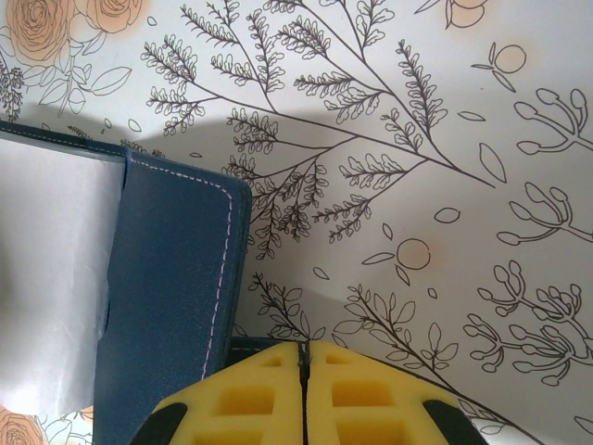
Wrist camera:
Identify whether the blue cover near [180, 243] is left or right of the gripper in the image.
left

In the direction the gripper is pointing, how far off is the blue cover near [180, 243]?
0.4 inches

